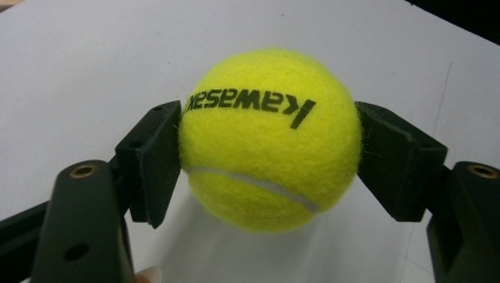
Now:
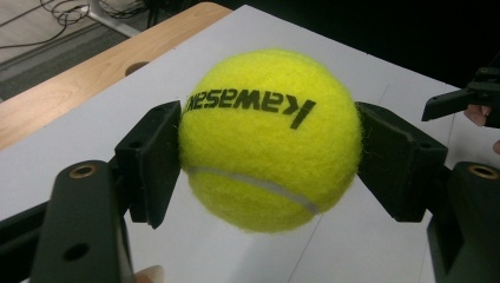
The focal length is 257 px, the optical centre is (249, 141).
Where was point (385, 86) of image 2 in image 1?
[446, 63]
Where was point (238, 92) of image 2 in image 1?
moved
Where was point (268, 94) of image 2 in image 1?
moved
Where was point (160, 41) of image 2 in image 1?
out of view
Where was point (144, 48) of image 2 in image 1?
out of view
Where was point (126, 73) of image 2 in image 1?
out of view
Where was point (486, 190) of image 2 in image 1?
on the gripper
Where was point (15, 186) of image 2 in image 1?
out of view
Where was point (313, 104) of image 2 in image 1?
moved
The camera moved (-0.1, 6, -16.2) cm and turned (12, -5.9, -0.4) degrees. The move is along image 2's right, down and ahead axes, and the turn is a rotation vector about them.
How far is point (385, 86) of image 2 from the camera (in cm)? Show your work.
In image 1: (446, 63)
Lens distortion: small
With the camera's turn undone = (446, 63) rotated by (-12, 5.9, 0.4) degrees = (482, 116)
Shift in x = 482 - 385 = 97 px
Pixels from centre = 482 - 249 = 233 px
Depth = (focal length × move right - pixels from centre × move ahead) / shift = (257 × (-0.1) - 233 × (-16.2)) / 97 = (-25.7 - (-3774.6)) / 97 = 3748.9 / 97 = 38.6 cm
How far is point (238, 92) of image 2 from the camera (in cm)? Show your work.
In image 1: it moved, so can't triangulate
Estimated depth ≈ 8.4 cm
